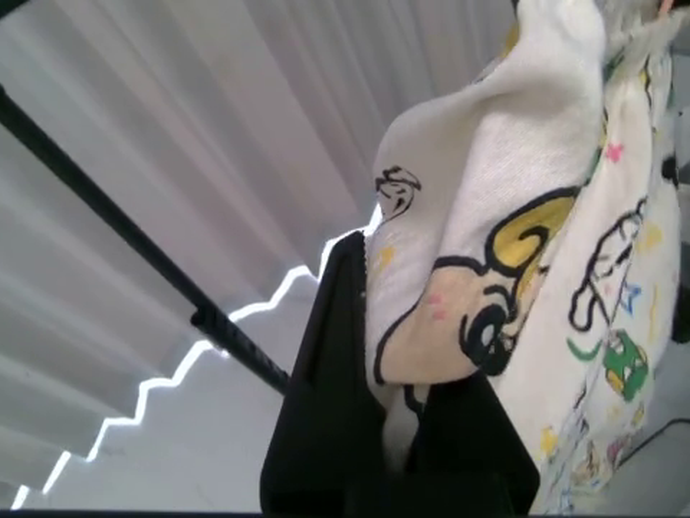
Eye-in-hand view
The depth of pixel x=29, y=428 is 126.7 cm.
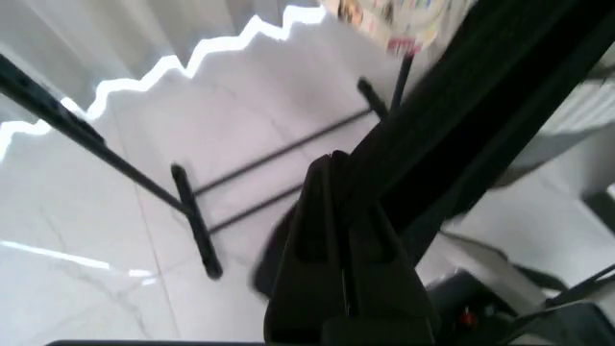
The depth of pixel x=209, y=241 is 95.3 cm.
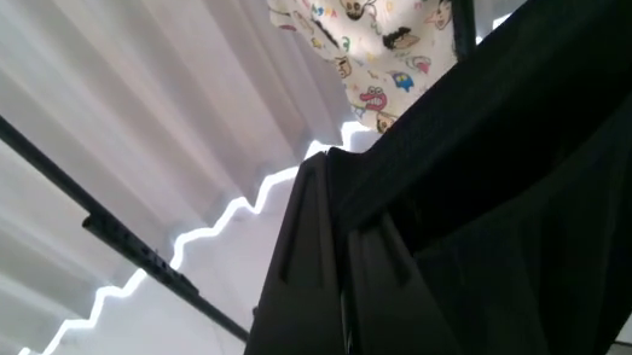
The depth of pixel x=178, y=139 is 126.7 cm.
